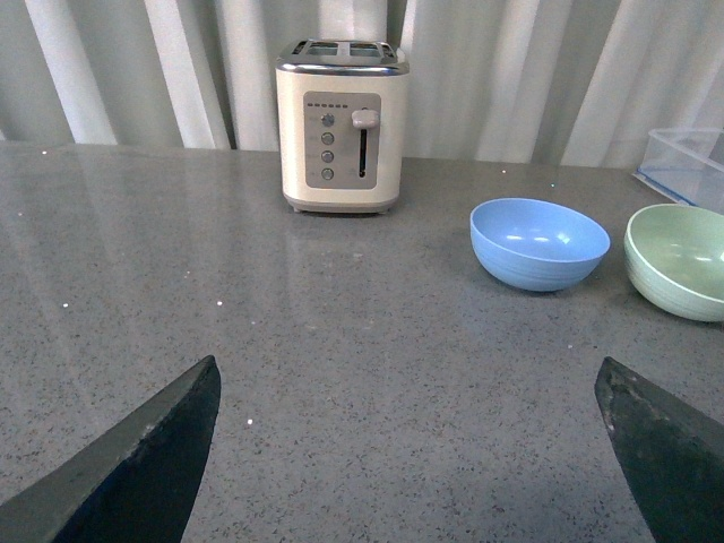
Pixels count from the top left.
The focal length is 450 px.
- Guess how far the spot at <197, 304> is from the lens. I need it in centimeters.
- Depth: 41.3 centimeters.
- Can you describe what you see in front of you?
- I see a dark speckled surface with a cream toaster, a blue bowl, a pale green bowl and part of a clear plastic container, with a pale curtain behind and dark gripper fingers in the foreground.
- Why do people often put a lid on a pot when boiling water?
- A lid traps the heat, so the water boils faster.
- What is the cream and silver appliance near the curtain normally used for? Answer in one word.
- Toasting
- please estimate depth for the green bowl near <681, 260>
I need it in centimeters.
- Maybe 48.6 centimeters.
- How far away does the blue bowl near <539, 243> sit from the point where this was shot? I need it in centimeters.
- I'd say 50.4 centimeters.
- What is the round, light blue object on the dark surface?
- It is a bowl.
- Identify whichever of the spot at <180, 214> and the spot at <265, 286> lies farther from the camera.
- The spot at <180, 214> is further.
